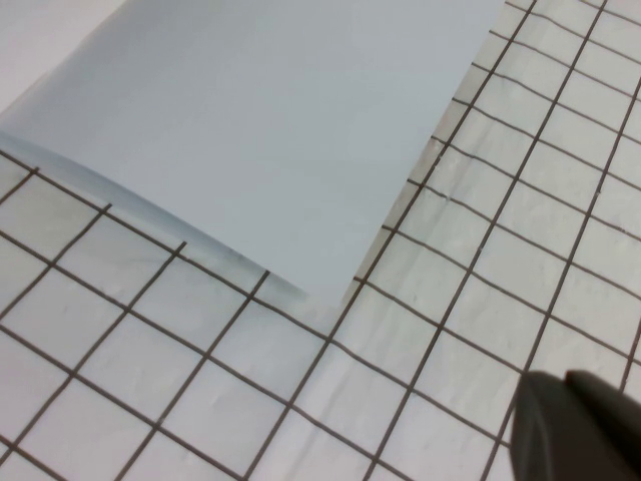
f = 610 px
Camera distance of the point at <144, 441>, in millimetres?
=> 278 millimetres.
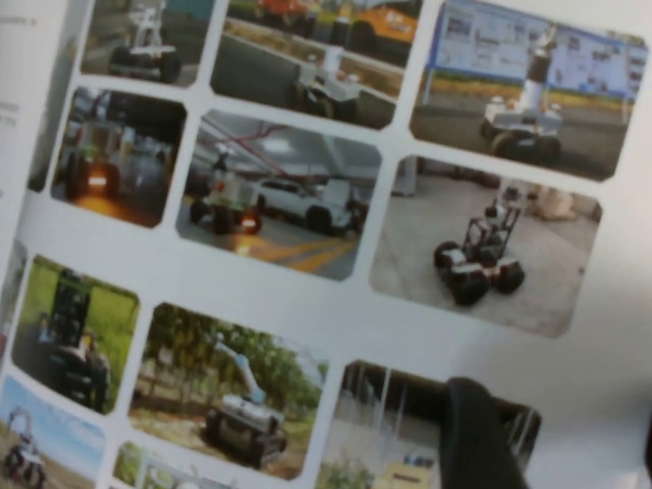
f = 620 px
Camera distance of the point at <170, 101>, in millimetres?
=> 136 millimetres.
